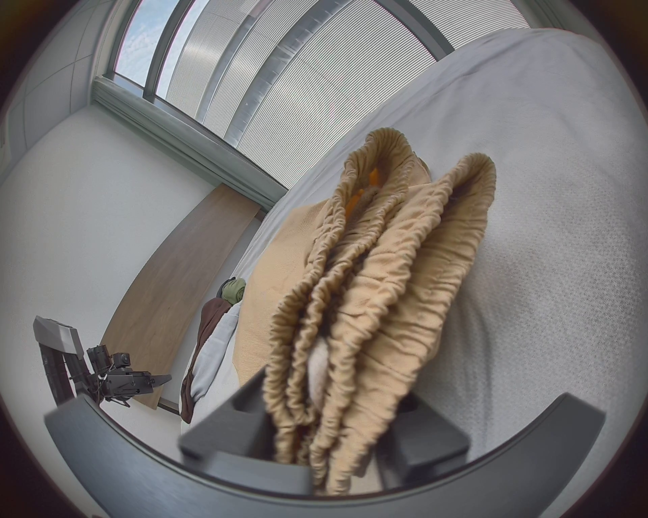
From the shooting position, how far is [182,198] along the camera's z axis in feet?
3.40

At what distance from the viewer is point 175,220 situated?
95.2cm

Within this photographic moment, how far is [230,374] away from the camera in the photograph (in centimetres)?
25.2

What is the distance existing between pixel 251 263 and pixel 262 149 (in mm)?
949

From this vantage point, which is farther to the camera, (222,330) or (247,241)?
(247,241)

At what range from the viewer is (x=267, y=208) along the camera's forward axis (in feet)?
4.46

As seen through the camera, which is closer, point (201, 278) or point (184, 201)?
point (201, 278)

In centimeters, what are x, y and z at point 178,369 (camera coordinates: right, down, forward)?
(-72.6, 55.0, 62.1)

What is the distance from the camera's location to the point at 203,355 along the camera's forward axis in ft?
1.17

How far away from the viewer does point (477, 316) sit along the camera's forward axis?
6.1 centimetres

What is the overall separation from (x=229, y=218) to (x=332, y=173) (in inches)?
40.19

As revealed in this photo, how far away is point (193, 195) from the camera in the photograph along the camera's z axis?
1.10m

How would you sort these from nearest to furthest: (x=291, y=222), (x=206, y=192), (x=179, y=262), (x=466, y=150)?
(x=466, y=150), (x=291, y=222), (x=179, y=262), (x=206, y=192)

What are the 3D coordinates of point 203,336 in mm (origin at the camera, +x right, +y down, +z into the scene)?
(-356, 228, 430)

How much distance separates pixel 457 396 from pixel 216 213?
1.39m

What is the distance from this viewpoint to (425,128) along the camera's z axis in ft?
0.60

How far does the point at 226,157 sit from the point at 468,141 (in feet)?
4.56

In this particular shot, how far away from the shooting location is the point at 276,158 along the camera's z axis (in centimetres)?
113.9

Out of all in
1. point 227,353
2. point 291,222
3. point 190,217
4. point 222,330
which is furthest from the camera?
point 190,217

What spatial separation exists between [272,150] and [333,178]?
3.270 feet

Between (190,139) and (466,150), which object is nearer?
(466,150)

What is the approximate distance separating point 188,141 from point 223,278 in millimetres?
1032

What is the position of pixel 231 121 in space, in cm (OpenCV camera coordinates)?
(-65.9, -97.8, 95.8)
